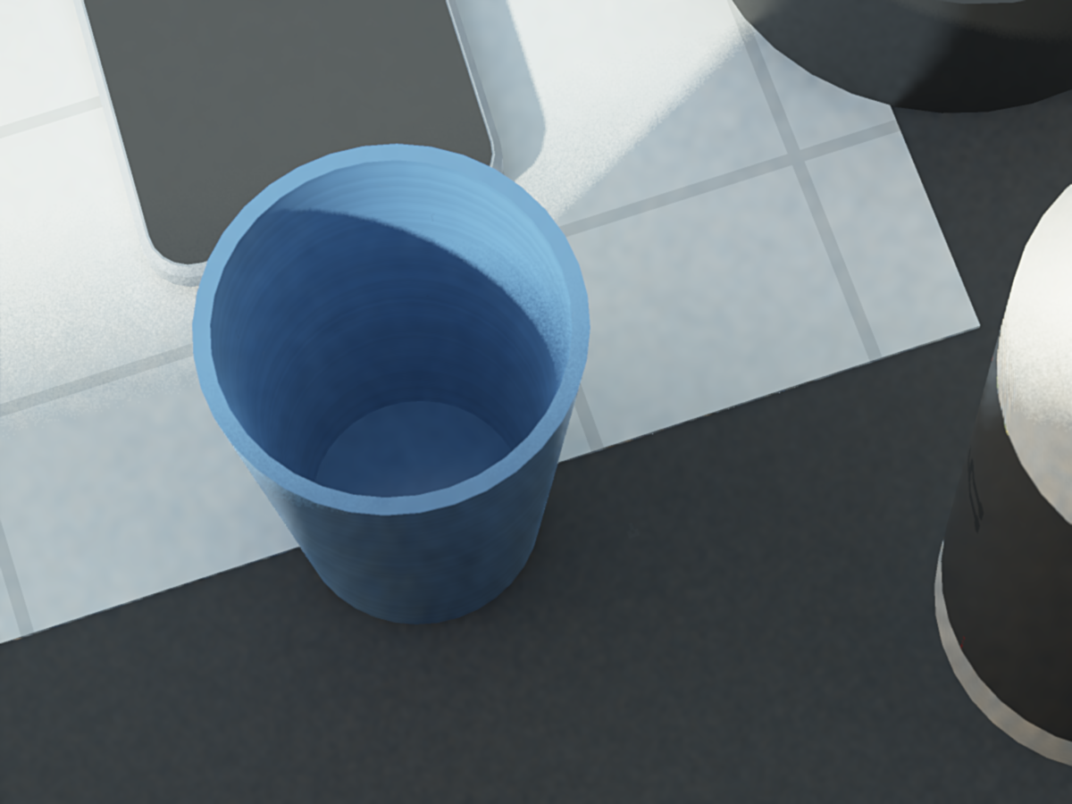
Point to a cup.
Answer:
(397,370)

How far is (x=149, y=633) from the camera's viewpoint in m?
0.682

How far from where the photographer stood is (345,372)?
2.206ft

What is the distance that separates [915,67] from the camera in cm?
69.8

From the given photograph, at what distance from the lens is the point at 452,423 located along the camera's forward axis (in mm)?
690

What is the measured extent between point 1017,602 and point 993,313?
104 millimetres

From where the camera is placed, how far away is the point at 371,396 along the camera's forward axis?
68.5cm

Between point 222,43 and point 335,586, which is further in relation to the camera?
point 222,43

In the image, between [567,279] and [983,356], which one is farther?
[983,356]

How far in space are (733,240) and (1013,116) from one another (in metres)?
0.062

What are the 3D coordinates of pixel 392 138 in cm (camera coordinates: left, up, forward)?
(2.8, 5.2, 70.6)

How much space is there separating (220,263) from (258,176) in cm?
10.2

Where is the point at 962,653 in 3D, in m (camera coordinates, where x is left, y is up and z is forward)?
(-0.078, -0.046, 0.663)

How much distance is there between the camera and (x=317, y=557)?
64.8cm

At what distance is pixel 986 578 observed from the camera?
0.619 m

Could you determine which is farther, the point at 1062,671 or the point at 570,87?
the point at 570,87

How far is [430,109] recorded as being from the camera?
70.8 centimetres

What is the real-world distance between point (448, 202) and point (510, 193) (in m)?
0.016
